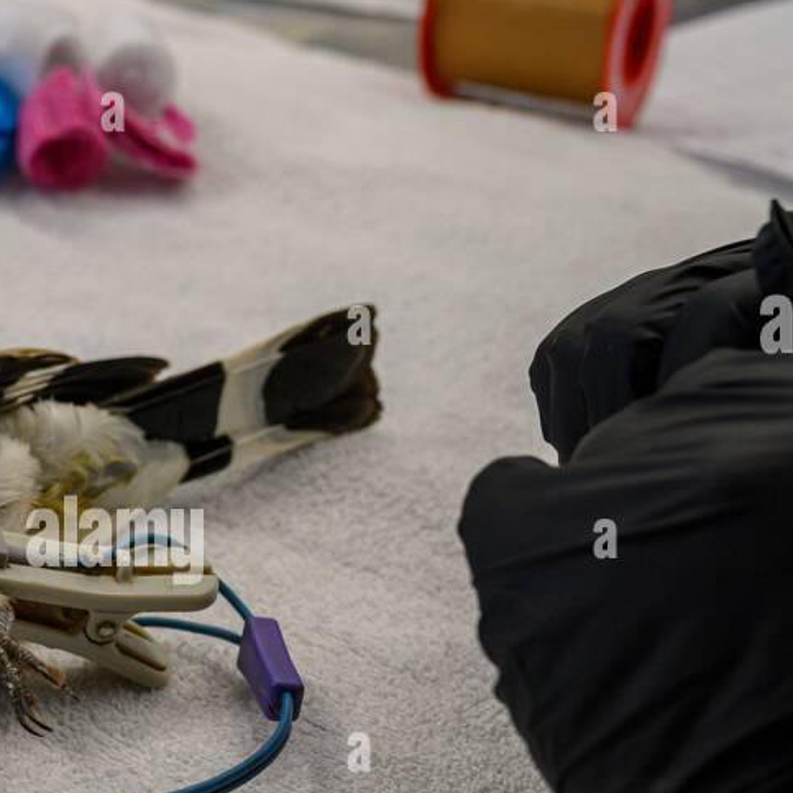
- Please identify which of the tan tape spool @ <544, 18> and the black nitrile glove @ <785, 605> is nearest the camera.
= black nitrile glove
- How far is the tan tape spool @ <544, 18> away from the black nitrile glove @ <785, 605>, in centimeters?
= 37.0
